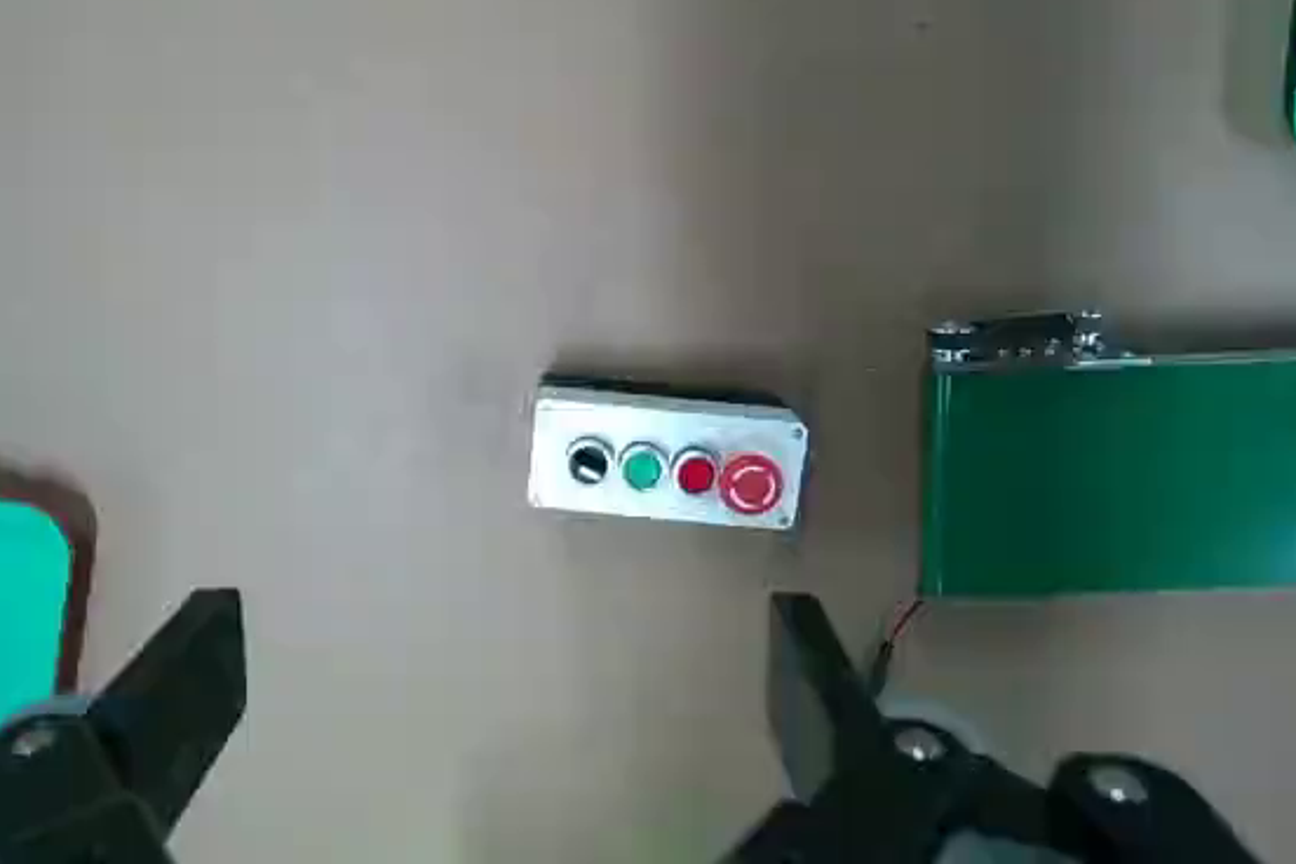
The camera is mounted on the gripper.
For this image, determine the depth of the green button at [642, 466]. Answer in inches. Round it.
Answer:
22 inches
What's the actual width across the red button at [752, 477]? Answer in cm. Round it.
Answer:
4 centimeters
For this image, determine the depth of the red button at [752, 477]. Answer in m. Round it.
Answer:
0.55 meters
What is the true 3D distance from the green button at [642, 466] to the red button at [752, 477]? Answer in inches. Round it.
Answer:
3 inches
